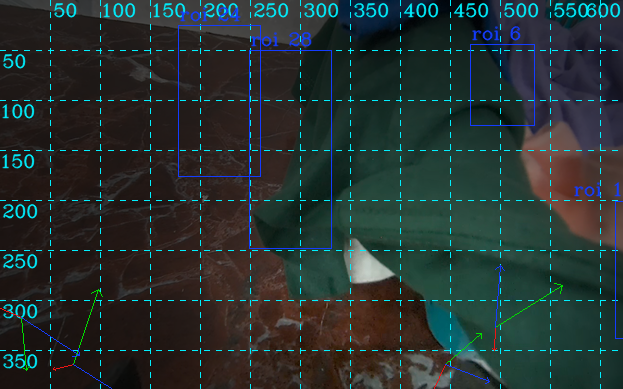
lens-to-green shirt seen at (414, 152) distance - 109mm
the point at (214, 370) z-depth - 156mm
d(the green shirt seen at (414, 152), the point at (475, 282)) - 43mm
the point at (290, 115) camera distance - 296mm
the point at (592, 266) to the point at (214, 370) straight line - 152mm
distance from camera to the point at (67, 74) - 284mm
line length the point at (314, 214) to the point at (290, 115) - 193mm
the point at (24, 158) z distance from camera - 217mm
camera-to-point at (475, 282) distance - 83mm
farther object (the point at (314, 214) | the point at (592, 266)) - the point at (314, 214)
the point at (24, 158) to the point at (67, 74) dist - 107mm
